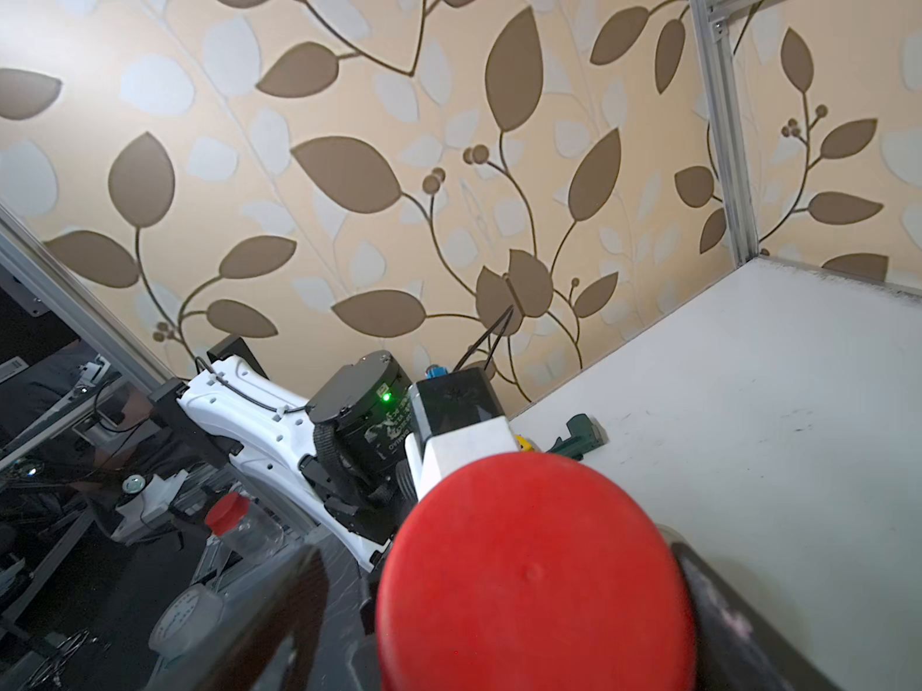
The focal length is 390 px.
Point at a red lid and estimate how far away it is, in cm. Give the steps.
Position in the image: (533, 601)
Edge pixels: (382, 577), (681, 577)
Span in pixels = 681 − 382 = 299 px
True span ≈ 5.8 cm
Distance = focal length × true span ÷ span in pixels = 390 × 5.8 ÷ 299 = 7.6 cm
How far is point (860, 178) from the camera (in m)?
0.573
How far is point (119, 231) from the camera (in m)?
0.554
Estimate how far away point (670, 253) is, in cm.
78.8
